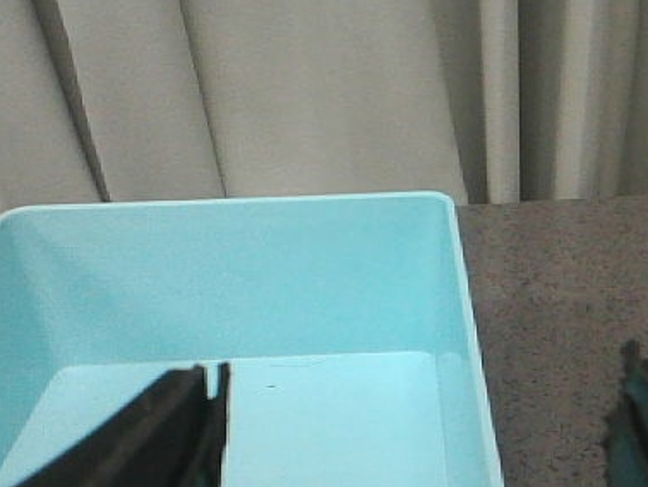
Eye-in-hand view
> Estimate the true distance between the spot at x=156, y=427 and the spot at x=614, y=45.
Around 62.7 centimetres
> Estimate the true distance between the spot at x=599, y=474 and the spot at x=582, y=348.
Around 10.5 centimetres
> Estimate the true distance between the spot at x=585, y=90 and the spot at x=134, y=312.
Around 37.9 centimetres
